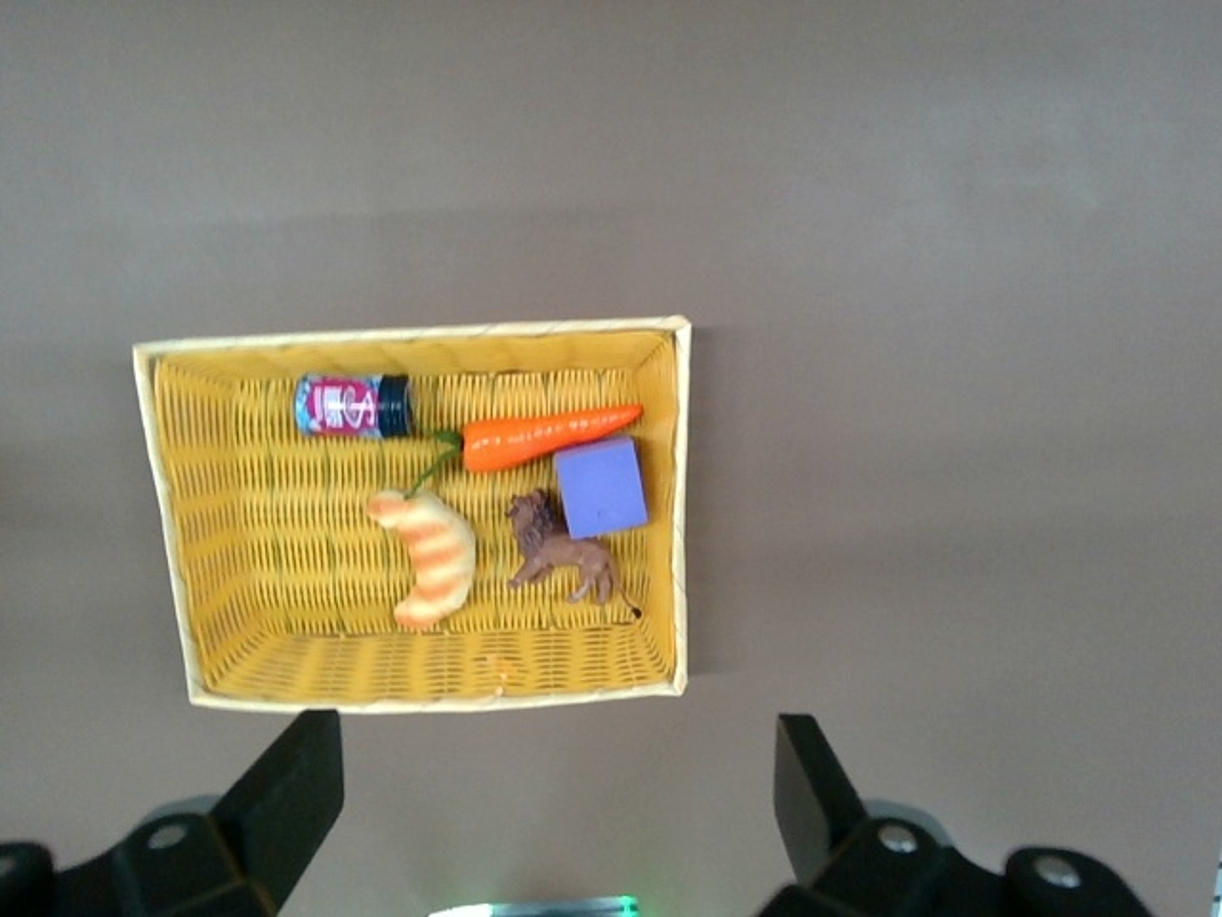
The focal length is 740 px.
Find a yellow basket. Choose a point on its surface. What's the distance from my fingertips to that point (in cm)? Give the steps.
Where the fingertips would meet: pixel (567, 730), depth ≈ 16.4 cm
Yellow basket: pixel (673, 497), depth ≈ 54.0 cm
Forward = object depth - fingertip depth = 54.0 - 16.4 = 37.6 cm
Right of the fingertips ≈ 5.3 cm
Down from the fingertips ≈ -3.3 cm
Distance = √(forward² + right² + down²) = √(37.6² + 5.3² + (-3.3)²) = 38.1 cm
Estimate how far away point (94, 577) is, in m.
0.605
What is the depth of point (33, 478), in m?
0.587
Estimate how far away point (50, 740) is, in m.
0.632
